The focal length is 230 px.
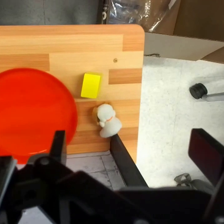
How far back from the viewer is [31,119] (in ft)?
1.357

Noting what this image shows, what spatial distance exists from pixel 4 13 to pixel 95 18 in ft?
1.221

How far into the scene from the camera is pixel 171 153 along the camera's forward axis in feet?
3.809

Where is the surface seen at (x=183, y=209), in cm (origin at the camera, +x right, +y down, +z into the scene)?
(2.7, 3.7, 8.9)

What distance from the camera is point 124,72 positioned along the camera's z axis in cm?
42.8

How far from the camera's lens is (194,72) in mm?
1043

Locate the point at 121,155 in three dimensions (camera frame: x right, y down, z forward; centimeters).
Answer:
(1.6, 7.6, 40.7)

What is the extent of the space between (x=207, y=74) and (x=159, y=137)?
13.82 inches

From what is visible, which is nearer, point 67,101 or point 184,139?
point 67,101

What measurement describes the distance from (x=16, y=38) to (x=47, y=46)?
5.2cm

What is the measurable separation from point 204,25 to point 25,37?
618 millimetres

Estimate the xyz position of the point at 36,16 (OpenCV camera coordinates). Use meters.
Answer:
(-0.310, -0.391, 0.911)

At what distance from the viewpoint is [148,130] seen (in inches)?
42.80

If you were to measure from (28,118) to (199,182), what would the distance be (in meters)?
1.038

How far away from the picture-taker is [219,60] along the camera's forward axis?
718mm

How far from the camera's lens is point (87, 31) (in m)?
0.392

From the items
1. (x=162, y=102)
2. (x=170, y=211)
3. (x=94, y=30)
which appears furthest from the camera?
(x=162, y=102)

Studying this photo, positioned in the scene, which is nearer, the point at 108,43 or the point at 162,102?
the point at 108,43

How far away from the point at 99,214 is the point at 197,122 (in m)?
1.135

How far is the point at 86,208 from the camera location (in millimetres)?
80

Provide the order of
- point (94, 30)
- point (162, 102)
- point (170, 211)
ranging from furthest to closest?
point (162, 102) → point (94, 30) → point (170, 211)

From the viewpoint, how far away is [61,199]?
0.303 feet

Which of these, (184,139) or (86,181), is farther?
(184,139)
